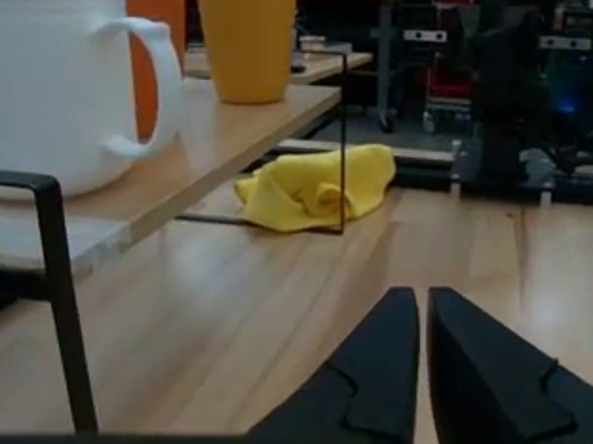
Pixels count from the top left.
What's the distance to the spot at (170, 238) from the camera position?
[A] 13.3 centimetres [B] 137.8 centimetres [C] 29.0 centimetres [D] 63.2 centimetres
D
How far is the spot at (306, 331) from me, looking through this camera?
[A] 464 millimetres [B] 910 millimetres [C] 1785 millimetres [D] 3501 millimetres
A
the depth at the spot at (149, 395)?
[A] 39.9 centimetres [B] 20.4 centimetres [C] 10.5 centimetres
A
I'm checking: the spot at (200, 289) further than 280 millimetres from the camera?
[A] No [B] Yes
B
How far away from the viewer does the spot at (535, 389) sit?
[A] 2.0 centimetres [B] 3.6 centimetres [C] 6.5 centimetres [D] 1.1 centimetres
C
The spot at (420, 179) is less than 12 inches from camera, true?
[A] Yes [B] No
B
